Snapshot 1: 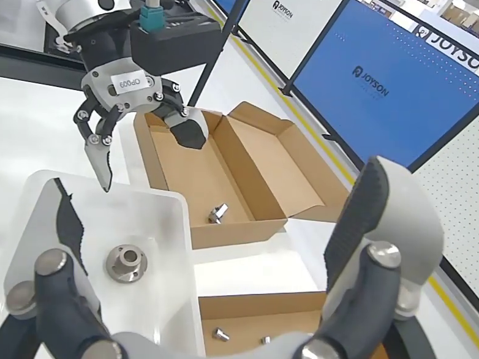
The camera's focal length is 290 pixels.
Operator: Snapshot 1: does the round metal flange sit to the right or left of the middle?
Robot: left
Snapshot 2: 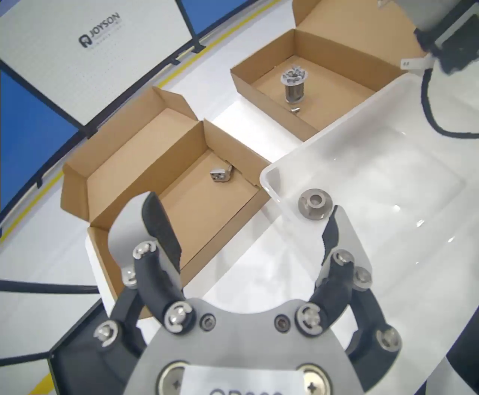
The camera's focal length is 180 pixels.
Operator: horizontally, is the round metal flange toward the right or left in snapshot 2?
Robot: right
